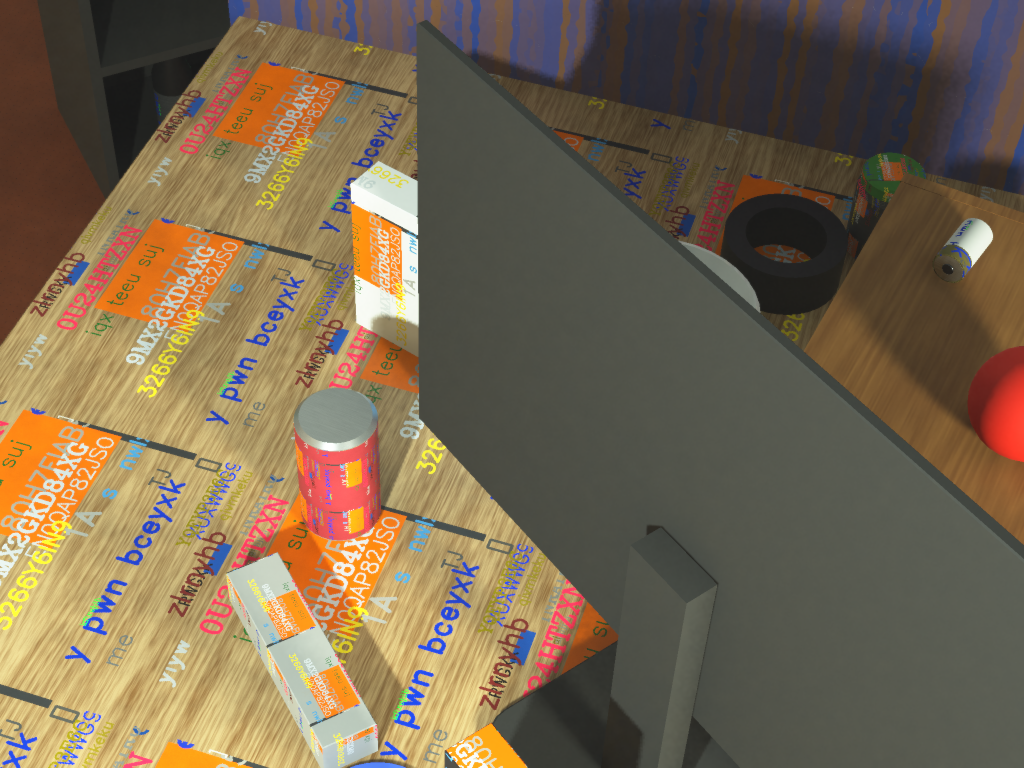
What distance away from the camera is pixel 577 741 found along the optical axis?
1357 mm

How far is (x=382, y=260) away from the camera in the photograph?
1.574 m

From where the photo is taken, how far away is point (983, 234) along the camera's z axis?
1.363 meters

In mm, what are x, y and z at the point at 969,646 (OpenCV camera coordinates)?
(235, 135, 933)

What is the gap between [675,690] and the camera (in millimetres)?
1190

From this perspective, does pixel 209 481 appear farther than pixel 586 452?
Yes

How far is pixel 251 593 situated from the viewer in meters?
1.404

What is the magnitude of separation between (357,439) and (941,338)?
0.447m

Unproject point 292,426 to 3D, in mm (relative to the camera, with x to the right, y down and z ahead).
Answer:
(-190, 37, 1571)

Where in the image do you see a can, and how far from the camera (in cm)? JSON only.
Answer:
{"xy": [338, 463], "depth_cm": 141.2}

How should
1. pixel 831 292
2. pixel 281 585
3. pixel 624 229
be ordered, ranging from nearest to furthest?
pixel 624 229, pixel 281 585, pixel 831 292

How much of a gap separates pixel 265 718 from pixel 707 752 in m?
0.334

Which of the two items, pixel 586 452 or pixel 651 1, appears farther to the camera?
pixel 651 1

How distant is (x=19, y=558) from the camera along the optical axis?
146.7 cm

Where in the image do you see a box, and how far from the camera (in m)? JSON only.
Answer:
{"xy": [302, 663], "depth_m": 1.362}

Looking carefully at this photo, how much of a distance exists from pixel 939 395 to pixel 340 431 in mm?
454

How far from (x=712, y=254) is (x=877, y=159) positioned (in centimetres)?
19.4

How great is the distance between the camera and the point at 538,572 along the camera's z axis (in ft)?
4.836

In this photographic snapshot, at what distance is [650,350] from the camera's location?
1.072 meters
